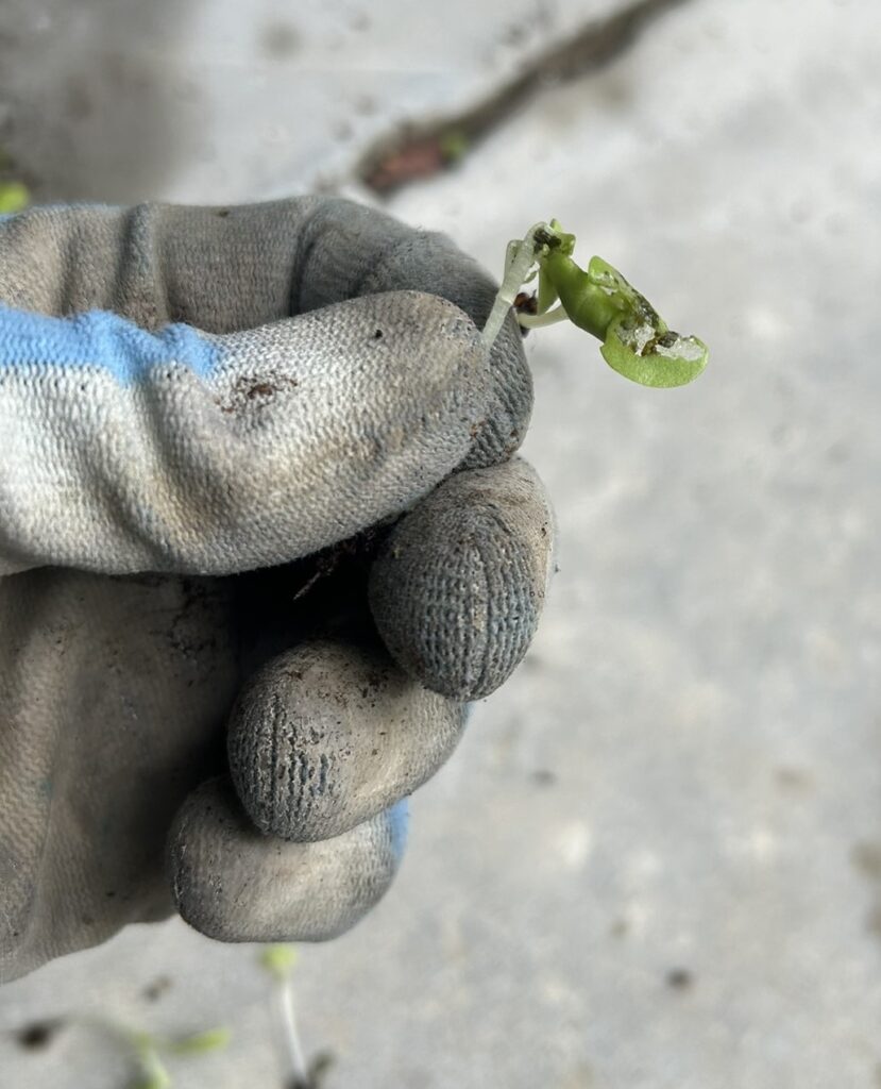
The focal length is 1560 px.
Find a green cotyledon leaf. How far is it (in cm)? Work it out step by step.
Position in the image: (653, 354)
Endpoints: (603, 344), (705, 366)
Span in pixels = √((705 − 603)² + (366 − 344)²) = 104 px
True span ≈ 1.5 cm
Distance from the camera = focal length × true span / span in pixels = 1560 × 1.5 / 104 = 22.5 cm
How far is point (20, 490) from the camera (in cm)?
20.9
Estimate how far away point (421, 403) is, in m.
0.214
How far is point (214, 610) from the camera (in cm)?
26.5
